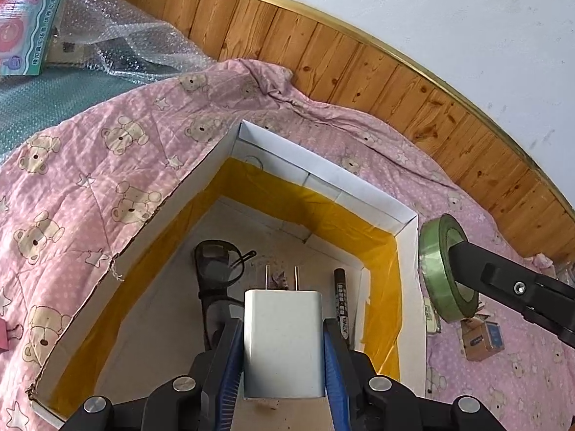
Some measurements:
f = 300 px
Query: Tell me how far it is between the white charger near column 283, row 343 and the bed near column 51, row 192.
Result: 354 millimetres
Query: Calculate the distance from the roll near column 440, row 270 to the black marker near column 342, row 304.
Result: 247 millimetres
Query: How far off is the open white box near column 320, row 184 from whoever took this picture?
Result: 324 millimetres
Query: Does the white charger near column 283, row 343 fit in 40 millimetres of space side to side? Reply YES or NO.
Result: YES
